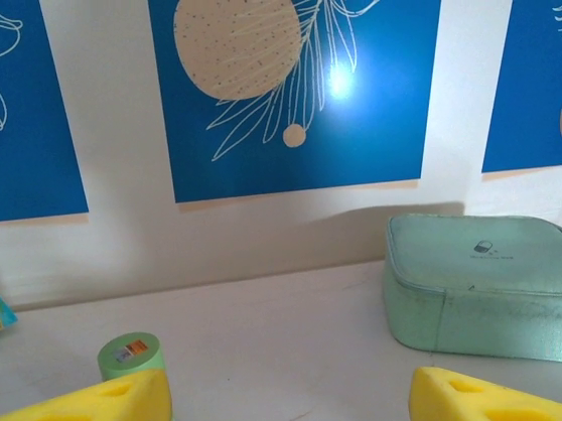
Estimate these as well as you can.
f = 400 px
Operator: Where should a robot be, left or right of the green cylinder near (131, 353), to push it away from the side edge of the picture it's nearest?
Robot: Left
Operator: Where, left or right, would the green cylinder near (131, 353) be in a top-bottom flipped copy of the picture?
Robot: Left
